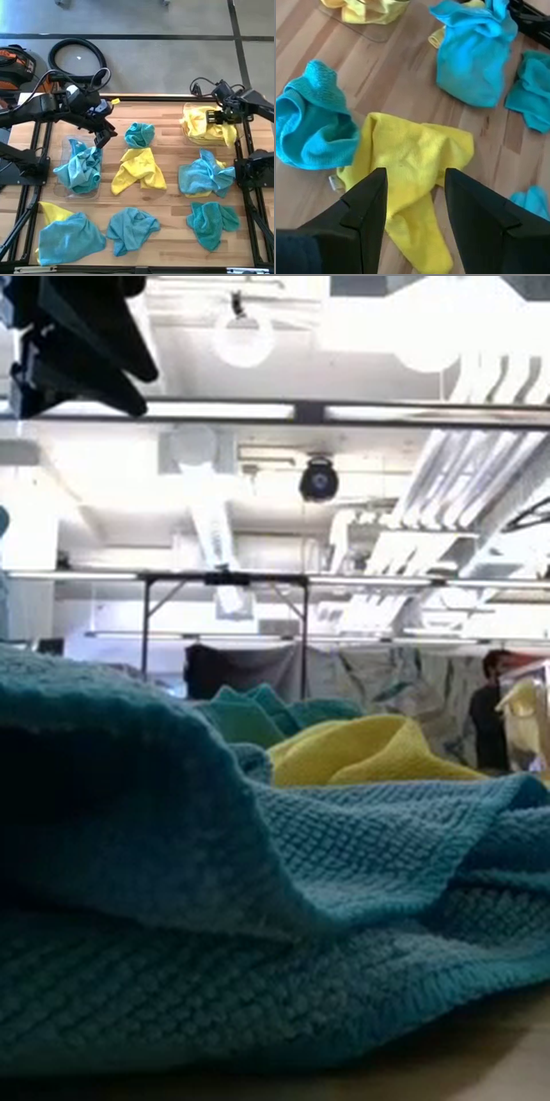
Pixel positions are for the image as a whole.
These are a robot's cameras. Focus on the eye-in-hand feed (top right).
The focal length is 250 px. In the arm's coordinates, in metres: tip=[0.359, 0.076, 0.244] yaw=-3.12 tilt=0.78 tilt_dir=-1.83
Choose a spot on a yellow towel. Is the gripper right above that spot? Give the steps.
Yellow towel: at (410, 147)
Where the gripper would land: (353, 222)
Error right in the image ≈ 0.065 m
Error up in the image ≈ 0.097 m
Image right, in the arm's axes = (cos(yaw), sin(yaw)) = (cos(-3.12), sin(-3.12)) = (-1.000, -0.022)
Image up, in the arm's axes = (-sin(yaw), cos(yaw)) = (0.022, -1.000)
Move = error right * image right + error up * image up = 0.065 * (-1.000, -0.022) + 0.097 * (0.022, -1.000) = (-0.063, -0.098) m
Goal = tip + move = (0.359, 0.076) + (-0.063, -0.098) = (0.296, -0.022) m
Distance to move = sqrt((-0.063)^2 + (-0.098)^2) = 0.117 m
Lined up (within 0.02 m)? 0.117 >= 0.02, so no
